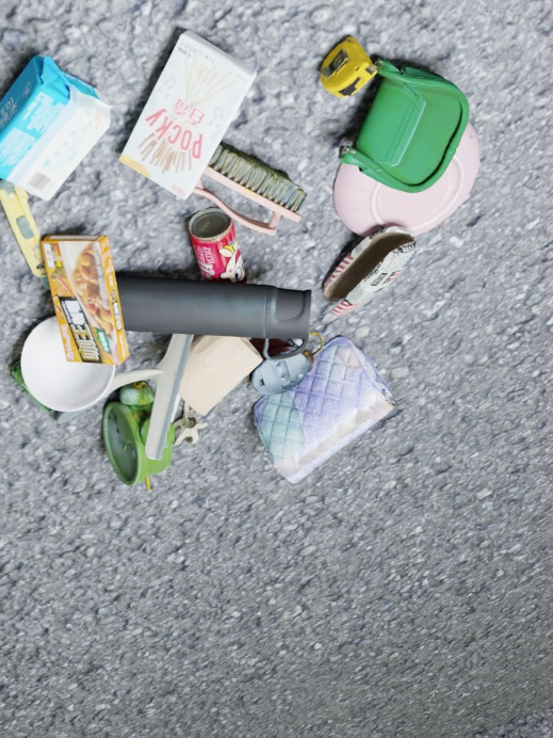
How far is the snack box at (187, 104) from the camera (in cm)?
102.2
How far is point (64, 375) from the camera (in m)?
1.184
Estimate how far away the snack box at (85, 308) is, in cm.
112.7
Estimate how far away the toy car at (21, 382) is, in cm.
125.7
